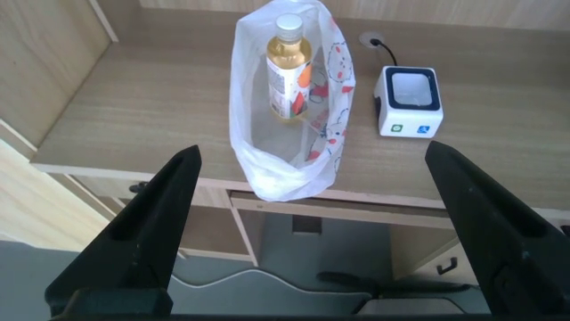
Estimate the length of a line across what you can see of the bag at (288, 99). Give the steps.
True size ≈ 17.8 cm
Endpoints: (229, 98), (350, 102)
Size in pixels = sqrt((350 - 229)^2 + (102 - 98)^2) = 121 px
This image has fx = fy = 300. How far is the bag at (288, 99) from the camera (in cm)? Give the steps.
Distance = focal length * true size / size in pixels = 300 * 17.8 / 121 = 44.1 cm
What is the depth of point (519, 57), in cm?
61.6
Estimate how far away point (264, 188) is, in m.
0.39
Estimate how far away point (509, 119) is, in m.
0.53
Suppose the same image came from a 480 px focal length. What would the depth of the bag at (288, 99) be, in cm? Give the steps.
Distance = focal length * true size / size in pixels = 480 * 17.8 / 121 = 70.6 cm
